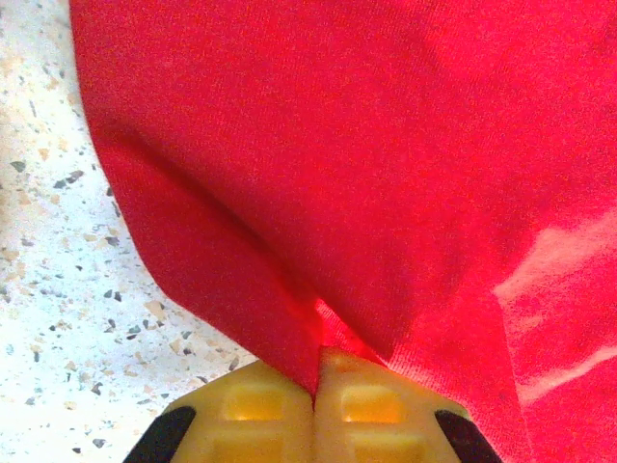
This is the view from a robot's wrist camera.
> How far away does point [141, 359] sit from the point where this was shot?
9.5 centimeters
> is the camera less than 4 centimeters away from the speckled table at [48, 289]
no
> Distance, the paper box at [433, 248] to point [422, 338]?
not in the image
